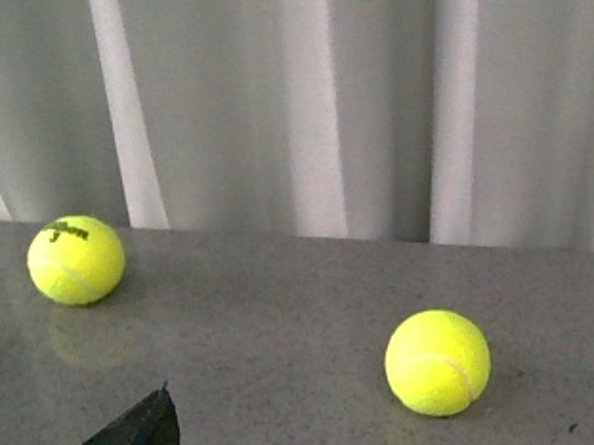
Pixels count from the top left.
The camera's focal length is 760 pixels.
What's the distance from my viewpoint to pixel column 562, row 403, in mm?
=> It's about 490 mm away.
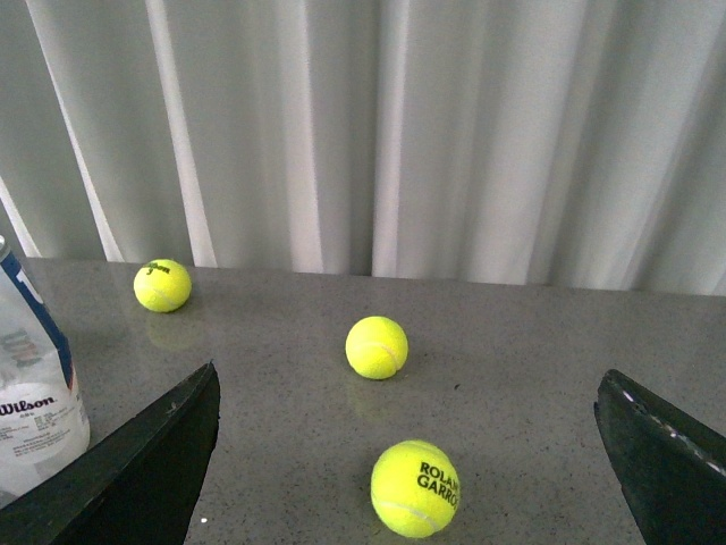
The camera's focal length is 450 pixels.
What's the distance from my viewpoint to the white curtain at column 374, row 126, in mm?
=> It's about 617 mm away.
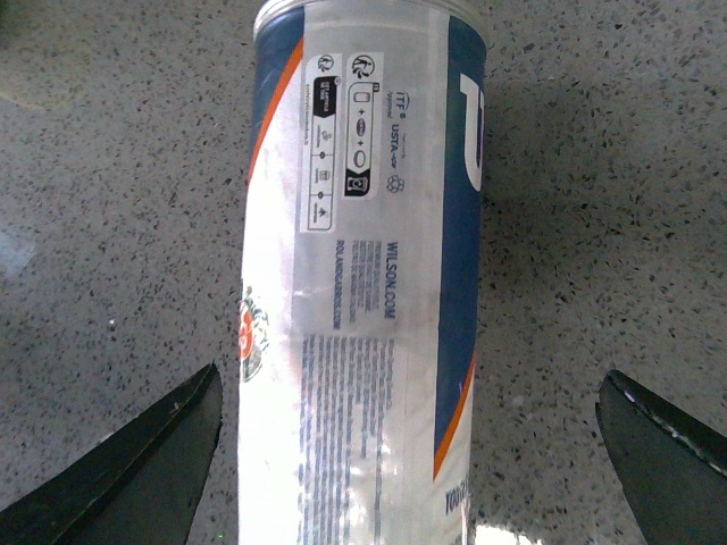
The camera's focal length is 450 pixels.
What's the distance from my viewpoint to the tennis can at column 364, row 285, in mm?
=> It's about 103 mm away.
